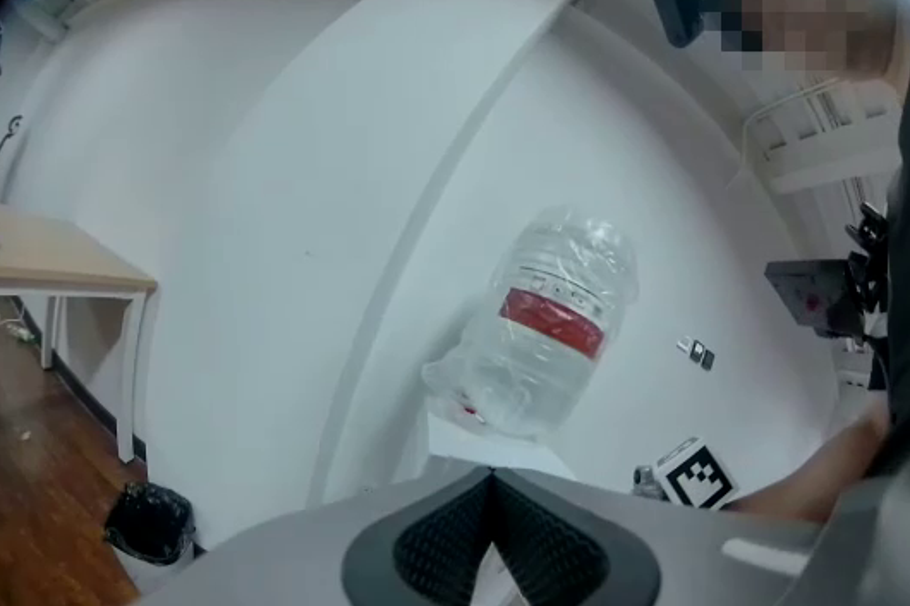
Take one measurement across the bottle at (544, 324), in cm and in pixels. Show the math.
Actual size ≈ 26.0 cm
Endpoints: (488, 287), (598, 361)
Size in the image = sqrt((598 - 488)^2 + (361 - 287)^2) = 133 px
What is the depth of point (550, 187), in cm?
86.2
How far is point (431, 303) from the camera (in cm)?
78.7
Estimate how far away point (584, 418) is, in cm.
97.7
